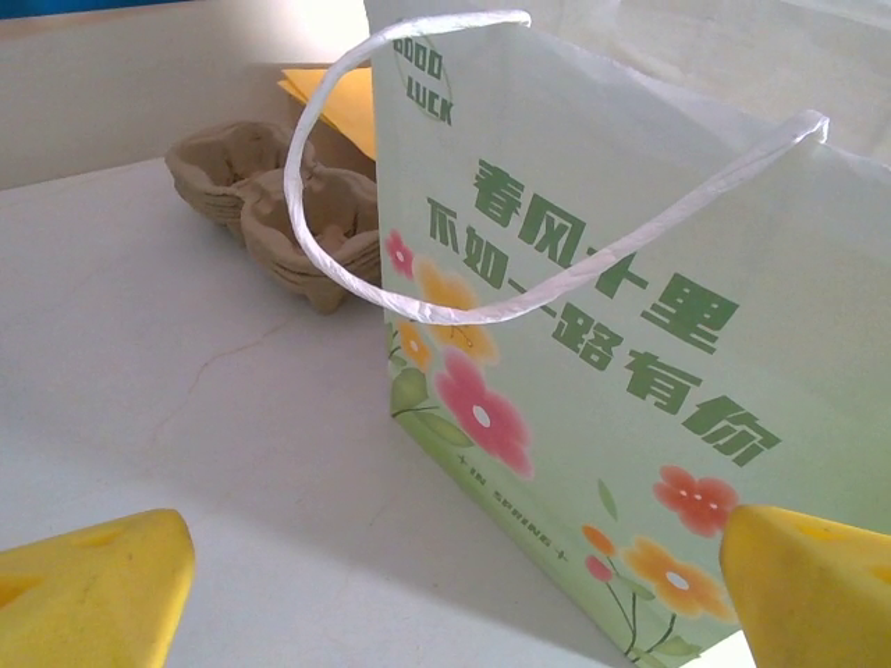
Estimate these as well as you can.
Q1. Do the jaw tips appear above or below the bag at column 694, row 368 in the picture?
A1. below

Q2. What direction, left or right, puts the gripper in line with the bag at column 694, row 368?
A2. right

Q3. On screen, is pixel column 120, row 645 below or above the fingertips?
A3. below

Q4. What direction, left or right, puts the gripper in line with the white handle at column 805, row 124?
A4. right

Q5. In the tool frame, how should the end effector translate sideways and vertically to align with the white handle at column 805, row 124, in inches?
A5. 2.5 inches right, then 2.5 inches up

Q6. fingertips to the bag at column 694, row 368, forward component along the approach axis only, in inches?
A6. approximately 2.3 inches

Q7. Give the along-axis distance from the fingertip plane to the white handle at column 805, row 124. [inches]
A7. approximately 1.4 inches

